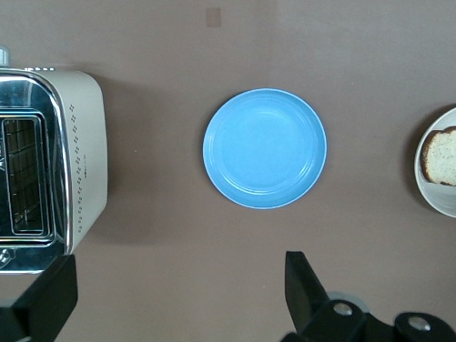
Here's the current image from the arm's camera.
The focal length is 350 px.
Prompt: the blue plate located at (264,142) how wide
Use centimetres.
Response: 19.9 centimetres

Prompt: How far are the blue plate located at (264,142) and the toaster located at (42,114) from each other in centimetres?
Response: 33.8 centimetres

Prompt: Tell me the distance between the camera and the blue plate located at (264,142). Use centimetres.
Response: 58.0 centimetres

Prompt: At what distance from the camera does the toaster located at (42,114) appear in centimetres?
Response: 39.5 centimetres

